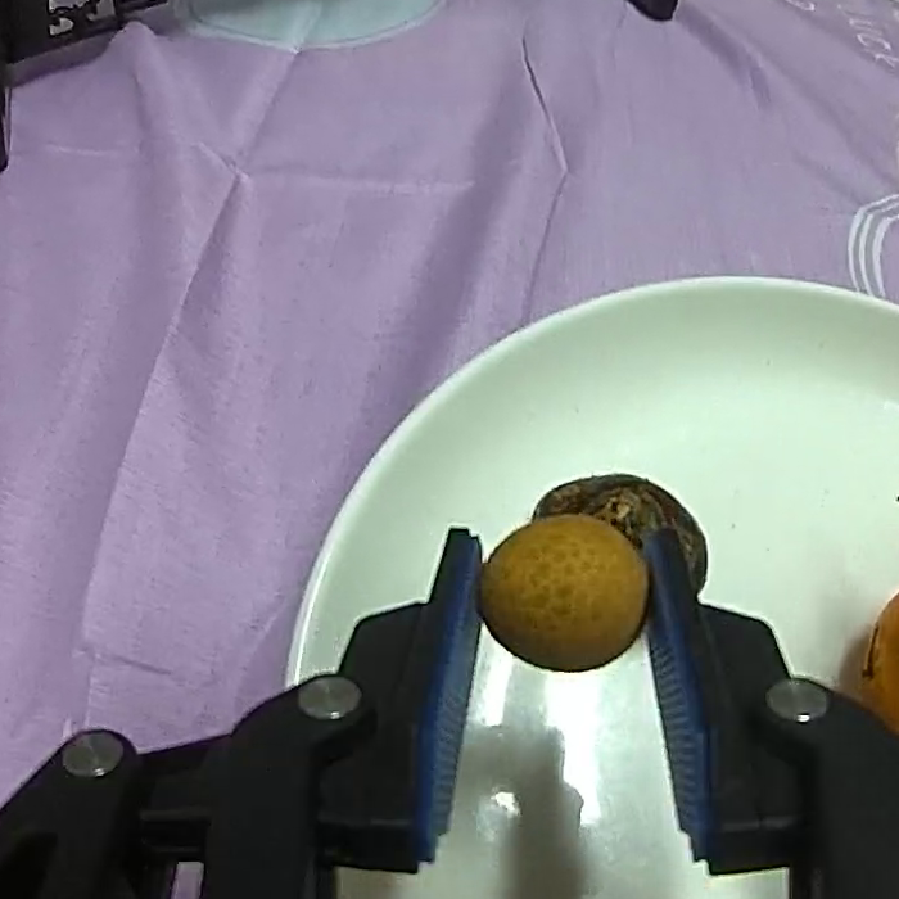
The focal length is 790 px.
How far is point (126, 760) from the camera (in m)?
0.07
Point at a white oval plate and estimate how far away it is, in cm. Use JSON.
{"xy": [784, 406], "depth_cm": 23.6}
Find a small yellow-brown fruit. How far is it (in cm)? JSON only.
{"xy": [561, 586], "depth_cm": 10.8}
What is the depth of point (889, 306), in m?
0.24
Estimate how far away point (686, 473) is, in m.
0.22
